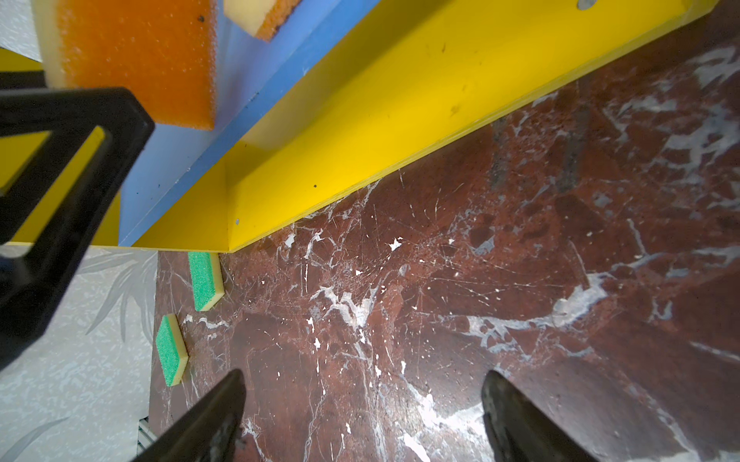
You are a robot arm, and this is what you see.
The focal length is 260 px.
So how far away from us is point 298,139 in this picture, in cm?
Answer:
32.5 centimeters
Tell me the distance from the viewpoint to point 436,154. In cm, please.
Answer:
22.4 centimeters
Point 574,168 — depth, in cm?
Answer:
16.6 centimeters
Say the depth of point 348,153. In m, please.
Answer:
0.271 meters
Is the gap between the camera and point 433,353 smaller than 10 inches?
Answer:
yep
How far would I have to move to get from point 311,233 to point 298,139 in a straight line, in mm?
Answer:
112 millimeters
